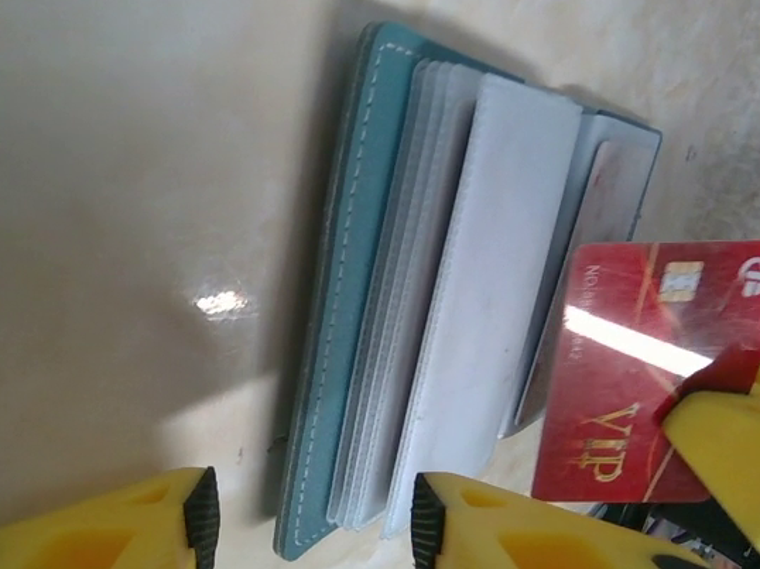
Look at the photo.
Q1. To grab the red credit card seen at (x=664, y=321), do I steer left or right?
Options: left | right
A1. right

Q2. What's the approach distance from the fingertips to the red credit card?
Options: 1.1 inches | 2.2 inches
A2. 2.2 inches

